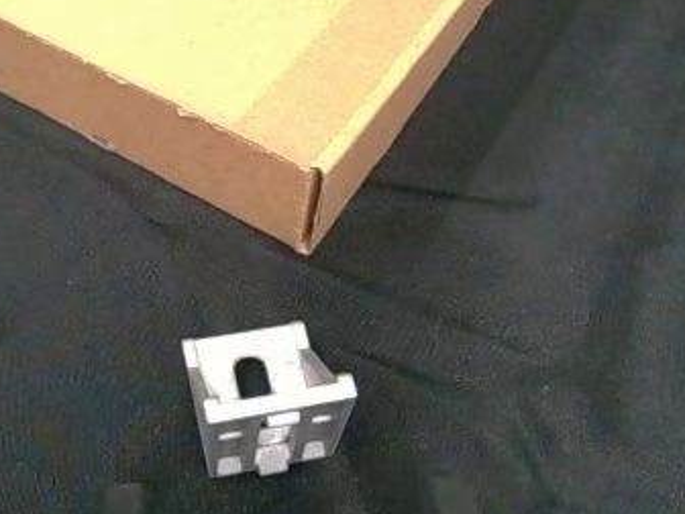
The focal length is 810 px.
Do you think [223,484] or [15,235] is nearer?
[223,484]

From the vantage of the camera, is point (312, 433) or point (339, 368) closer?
point (312, 433)

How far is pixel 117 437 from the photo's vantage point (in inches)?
8.32

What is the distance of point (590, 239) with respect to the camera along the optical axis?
27.6cm

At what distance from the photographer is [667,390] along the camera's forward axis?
9.76 inches

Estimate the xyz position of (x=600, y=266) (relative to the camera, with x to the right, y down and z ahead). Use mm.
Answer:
(81, 3, 270)

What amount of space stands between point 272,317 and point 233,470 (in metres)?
0.050

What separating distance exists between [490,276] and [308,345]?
0.067 m

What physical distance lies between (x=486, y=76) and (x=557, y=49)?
0.035 meters

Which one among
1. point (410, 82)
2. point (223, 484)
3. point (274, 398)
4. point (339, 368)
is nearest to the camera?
point (274, 398)

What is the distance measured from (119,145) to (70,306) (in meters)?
0.060

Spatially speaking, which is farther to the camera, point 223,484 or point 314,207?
point 314,207

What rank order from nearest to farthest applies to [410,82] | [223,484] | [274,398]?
[274,398] < [223,484] < [410,82]

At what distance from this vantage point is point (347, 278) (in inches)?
9.90

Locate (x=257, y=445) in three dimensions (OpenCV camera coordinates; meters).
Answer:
(-0.021, 0.046, 0.197)

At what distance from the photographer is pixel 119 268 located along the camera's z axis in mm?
240

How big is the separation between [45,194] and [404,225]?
0.117 metres

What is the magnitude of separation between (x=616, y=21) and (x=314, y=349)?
0.202m

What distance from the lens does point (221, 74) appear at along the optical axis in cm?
28.8

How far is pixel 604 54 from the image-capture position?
330 mm

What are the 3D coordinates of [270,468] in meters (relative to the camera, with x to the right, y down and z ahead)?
(-0.019, 0.054, 0.208)

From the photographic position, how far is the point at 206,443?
195mm

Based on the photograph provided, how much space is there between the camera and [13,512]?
19.6cm
